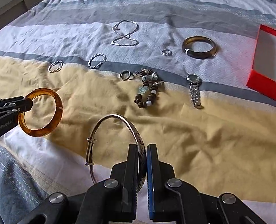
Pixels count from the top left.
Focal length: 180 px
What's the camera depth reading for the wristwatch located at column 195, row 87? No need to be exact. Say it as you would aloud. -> twenty-seven centimetres
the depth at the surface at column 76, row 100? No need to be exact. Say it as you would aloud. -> twenty-eight centimetres
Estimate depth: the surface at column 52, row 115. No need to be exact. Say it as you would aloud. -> twenty-seven centimetres
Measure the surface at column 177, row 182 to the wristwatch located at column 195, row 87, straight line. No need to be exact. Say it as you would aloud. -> twenty-two centimetres
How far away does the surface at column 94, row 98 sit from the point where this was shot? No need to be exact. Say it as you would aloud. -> twenty-eight centimetres
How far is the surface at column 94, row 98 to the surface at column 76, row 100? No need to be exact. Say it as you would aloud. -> three centimetres
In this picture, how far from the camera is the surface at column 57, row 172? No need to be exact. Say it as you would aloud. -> twenty centimetres
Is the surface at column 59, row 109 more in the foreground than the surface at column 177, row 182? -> no
